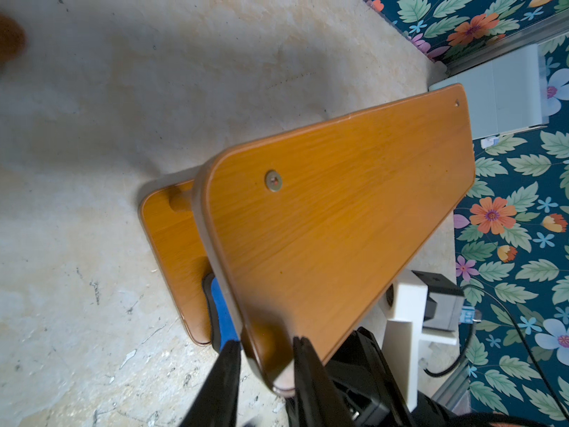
Seen from the camera, the spot at (x=334, y=27) lies at a depth of 36.5 cm.
The range from the camera to the spot at (x=344, y=265) is 11.8 cm.
The nearer to the camera, of the spot at (x=317, y=156) and the spot at (x=189, y=293), is the spot at (x=317, y=156).
Between the spot at (x=440, y=332) and the spot at (x=481, y=302), the one that comes first in depth is the spot at (x=440, y=332).
